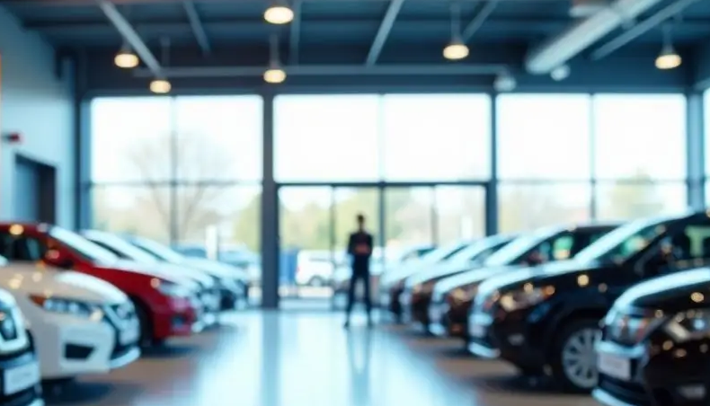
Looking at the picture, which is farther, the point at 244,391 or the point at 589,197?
the point at 589,197

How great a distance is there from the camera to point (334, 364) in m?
9.74

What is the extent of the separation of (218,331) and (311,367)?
4.60 metres

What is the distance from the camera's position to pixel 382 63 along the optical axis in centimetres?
1907

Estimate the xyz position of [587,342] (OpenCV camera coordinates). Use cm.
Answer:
(192, 116, 777)

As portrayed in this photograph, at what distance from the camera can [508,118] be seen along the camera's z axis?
20.1 meters

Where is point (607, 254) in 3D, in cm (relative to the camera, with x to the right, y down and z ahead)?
(213, 44, 798)

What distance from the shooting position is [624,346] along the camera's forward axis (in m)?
5.32

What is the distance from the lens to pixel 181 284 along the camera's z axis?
10.2 m

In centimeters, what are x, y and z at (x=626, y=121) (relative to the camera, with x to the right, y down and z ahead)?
(585, -175, 2050)

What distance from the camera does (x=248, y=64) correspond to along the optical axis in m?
18.9

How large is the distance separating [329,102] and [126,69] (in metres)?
4.36

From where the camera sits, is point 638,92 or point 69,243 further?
point 638,92

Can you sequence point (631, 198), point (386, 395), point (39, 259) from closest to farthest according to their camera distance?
point (386, 395) < point (39, 259) < point (631, 198)

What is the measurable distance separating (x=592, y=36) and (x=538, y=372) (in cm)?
819

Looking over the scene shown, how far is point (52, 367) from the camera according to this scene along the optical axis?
256 inches

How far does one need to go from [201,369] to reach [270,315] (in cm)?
872

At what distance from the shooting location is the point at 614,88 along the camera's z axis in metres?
20.2

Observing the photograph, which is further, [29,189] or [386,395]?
[29,189]

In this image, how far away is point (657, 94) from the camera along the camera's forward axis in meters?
20.6

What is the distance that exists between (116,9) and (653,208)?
40.8 ft

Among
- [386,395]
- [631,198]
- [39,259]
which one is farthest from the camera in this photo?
[631,198]

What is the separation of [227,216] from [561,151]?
731cm
